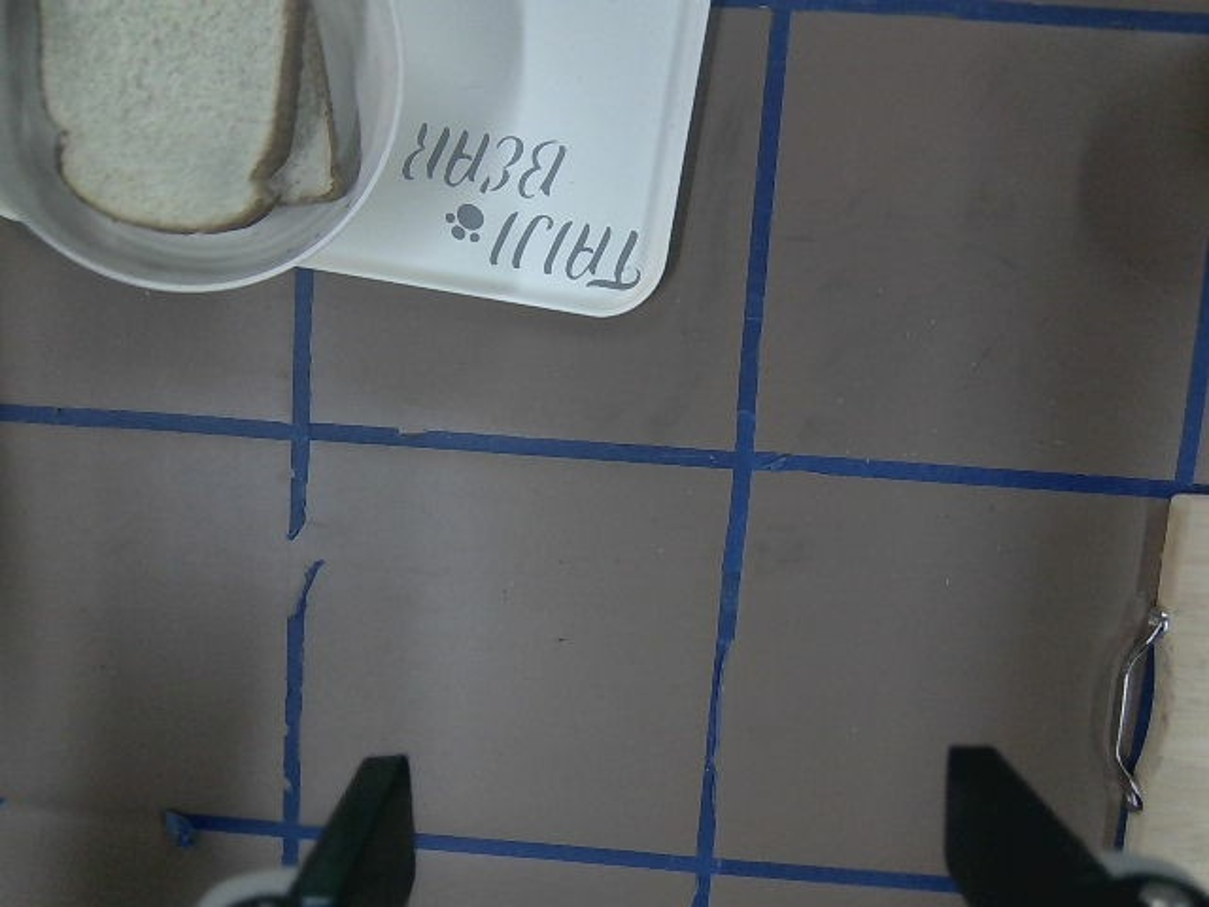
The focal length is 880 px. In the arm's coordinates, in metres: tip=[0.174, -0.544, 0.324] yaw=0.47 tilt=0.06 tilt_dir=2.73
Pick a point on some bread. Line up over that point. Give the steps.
Bread: pixel (170, 93)
Going straight down, the gripper lands at: (654, 518)
Error right in the picture ~ -0.218 m
Error up in the picture ~ 0.212 m
Picture right, in the arm's axes = (cos(yaw), sin(yaw)) = (cos(0.47), sin(0.47)) = (0.892, 0.453)
Picture up, in the arm's axes = (-sin(yaw), cos(yaw)) = (-0.453, 0.892)
Move = error right * picture right + error up * picture up = -0.218 * (0.892, 0.453) + 0.212 * (-0.453, 0.892) = (-0.290, 0.090) m
Goal = tip + move = (0.174, -0.544) + (-0.290, 0.090) = (-0.116, -0.454) m
Distance to move = sqrt((-0.290)**2 + 0.090**2) = 0.304 m
Already lined up (within 0.02 m)? 0.304 >= 0.02, so no
